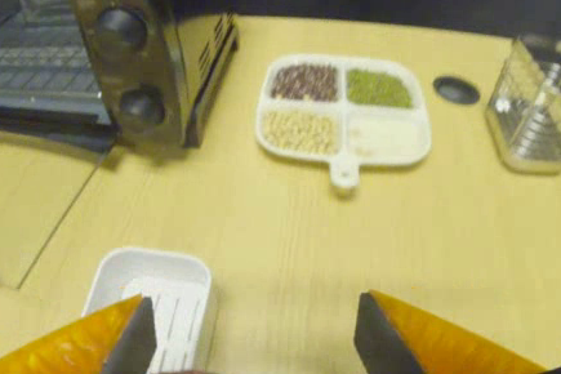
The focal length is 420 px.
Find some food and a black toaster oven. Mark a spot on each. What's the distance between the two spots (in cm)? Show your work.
Food: pixel (301, 132), depth ≈ 36.3 cm
Black toaster oven: pixel (54, 35), depth ≈ 46.2 cm
Difference across the image ≈ 32.6 cm
Depth difference = 46.2 - 36.3 = 9.9 cm
Total distance = √(difference across the image² + depth difference²) = √(32.6² + 9.9²) = 34.1 cm
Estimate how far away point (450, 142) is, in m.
0.366
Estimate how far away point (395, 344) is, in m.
0.104
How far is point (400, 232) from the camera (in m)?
0.292
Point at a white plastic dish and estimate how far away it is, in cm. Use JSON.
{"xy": [381, 132], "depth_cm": 36.0}
